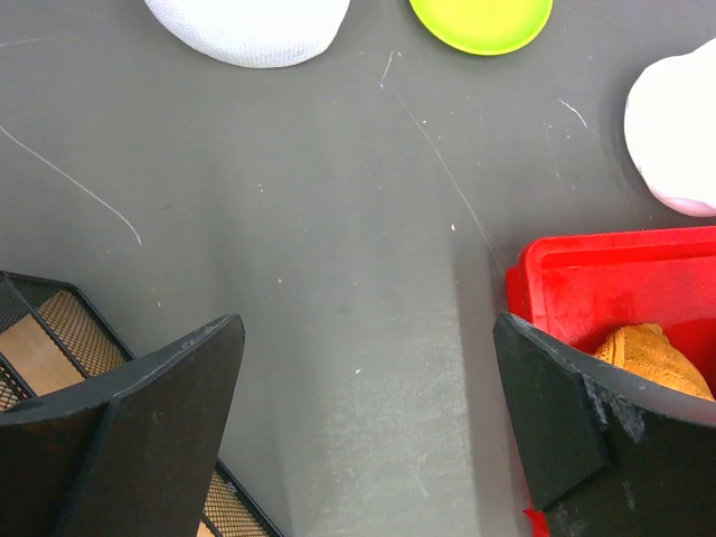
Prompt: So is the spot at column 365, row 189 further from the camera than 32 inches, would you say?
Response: no

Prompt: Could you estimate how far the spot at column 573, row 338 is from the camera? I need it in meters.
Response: 0.414

